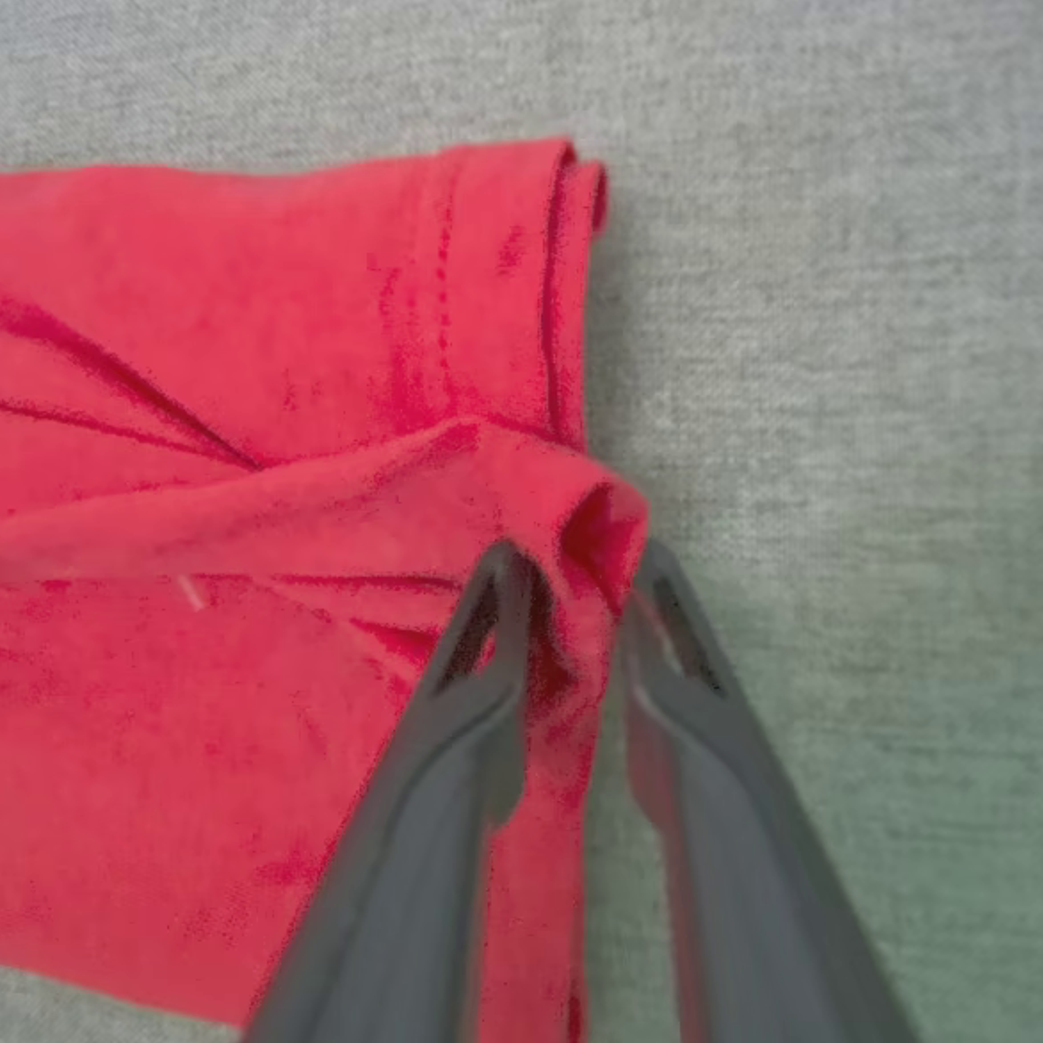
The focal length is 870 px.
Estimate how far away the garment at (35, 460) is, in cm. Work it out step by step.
True size: about 12.6 cm
Edges: (35, 173), (35, 970)
Apparent size = 970 - 173 = 797 px
Depth = focal length * true size / apparent size = 870 * 12.6 / 797 = 13.8 cm
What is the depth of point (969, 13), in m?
0.111
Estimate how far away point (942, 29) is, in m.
0.111
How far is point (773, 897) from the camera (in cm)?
6.2
